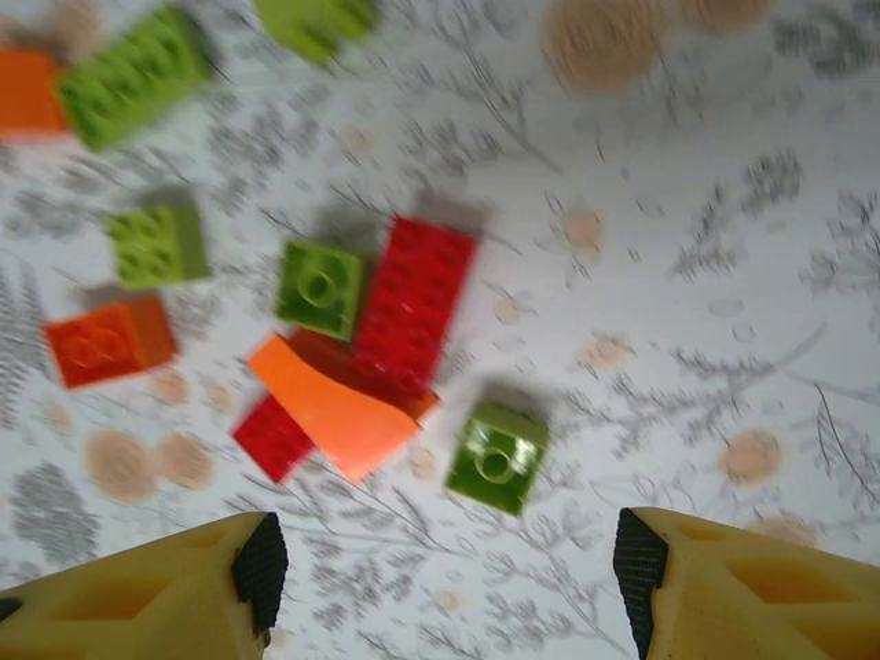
Quick check: how far is the lime green lego @ (112, 95) from the small green brick @ (502, 446)? Report lengths in mm.
Answer:
212 millimeters
Ignore everything else; how wide is the small green brick @ (502, 446)? Report lengths in mm.
Answer:
31 millimeters
How wide do my fingers need to spread to hold the lime green lego @ (112, 95)? Report lengths in mm.
Answer:
33 millimeters
Guess the length of the lime green lego @ (112, 95). Report lengths in mm.
Answer:
68 millimeters
